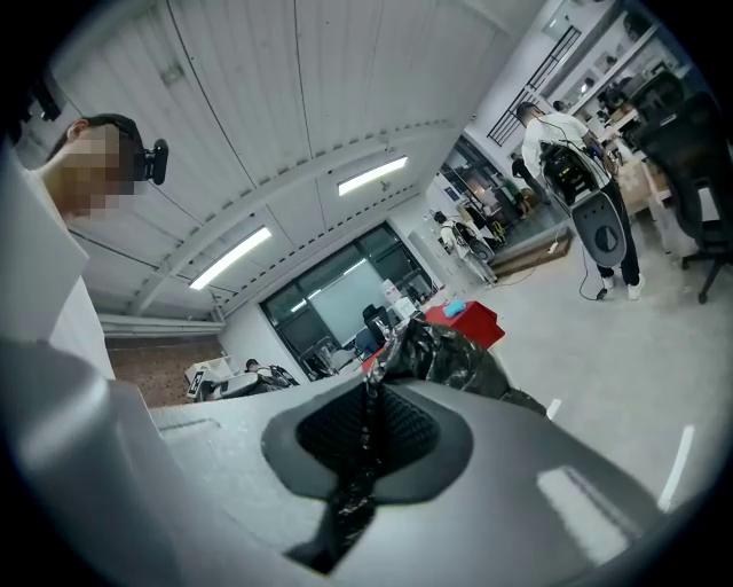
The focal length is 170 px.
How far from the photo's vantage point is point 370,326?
3099mm

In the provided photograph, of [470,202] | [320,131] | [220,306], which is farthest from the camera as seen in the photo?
[470,202]

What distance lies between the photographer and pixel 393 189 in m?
3.850

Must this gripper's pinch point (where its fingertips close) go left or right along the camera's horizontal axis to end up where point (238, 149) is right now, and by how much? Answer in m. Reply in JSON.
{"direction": "left", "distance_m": 1.200}

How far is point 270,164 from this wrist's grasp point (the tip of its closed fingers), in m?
2.253

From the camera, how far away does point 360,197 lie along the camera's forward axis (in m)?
3.310

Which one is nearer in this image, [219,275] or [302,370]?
[219,275]

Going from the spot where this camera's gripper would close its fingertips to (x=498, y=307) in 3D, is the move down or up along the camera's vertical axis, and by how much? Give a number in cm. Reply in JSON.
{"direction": "down", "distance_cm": 21.9}

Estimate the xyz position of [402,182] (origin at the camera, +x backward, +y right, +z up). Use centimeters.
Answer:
(-377.3, 81.2, 257.7)

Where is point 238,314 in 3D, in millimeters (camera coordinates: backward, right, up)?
(-3241, -2847, -559)

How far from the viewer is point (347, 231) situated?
383.5 cm

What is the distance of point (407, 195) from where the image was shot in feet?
13.909

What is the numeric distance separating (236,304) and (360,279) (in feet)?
9.374

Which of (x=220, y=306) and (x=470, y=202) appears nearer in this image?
(x=220, y=306)

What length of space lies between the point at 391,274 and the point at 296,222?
8.030 ft

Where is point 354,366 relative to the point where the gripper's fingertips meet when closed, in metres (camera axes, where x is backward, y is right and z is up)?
(-3.042, -0.273, -1.429)

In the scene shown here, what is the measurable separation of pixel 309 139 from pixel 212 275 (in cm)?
203.9

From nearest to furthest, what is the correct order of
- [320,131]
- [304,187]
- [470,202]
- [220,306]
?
[320,131] < [304,187] < [220,306] < [470,202]

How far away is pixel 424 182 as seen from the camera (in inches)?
159.72

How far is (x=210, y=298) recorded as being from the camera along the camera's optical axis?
2.620 m

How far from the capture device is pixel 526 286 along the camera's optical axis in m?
2.040

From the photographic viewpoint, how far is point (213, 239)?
5.050ft

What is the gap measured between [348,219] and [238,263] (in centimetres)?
251.1

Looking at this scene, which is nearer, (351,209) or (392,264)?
(351,209)

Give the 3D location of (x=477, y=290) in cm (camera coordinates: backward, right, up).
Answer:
(-333.5, 229.7, -3.2)

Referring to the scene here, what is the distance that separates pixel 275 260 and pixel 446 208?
4.576 m

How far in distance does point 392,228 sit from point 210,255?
3920mm
